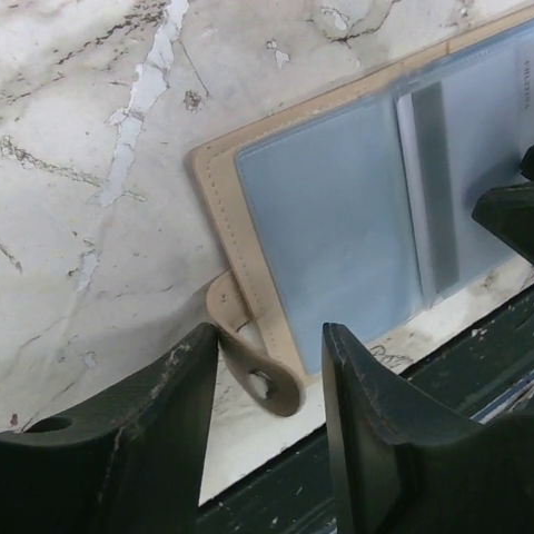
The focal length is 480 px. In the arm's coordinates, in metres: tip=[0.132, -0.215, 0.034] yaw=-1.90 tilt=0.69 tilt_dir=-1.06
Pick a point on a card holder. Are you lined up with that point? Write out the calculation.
Card holder: pixel (344, 184)
Spot straight below the gripper: (239, 302)
Gap right in the image ~ 0.041 m
Gap up in the image ~ 0.038 m
Image right, in the arm's axes = (cos(yaw), sin(yaw)) = (cos(-1.90), sin(-1.90)) = (-0.323, -0.946)
Image up, in the arm's axes = (-sin(yaw), cos(yaw)) = (0.946, -0.323)
Move = gap right * image right + gap up * image up = 0.041 * (-0.323, -0.946) + 0.038 * (0.946, -0.323) = (0.023, -0.051) m
New position = tip + move = (0.132, -0.215) + (0.023, -0.051) = (0.155, -0.266) m
Length of the move = sqrt(0.023**2 + (-0.051)**2) = 0.056 m
Lined up (within 0.02 m)? 0.056 >= 0.02, so no
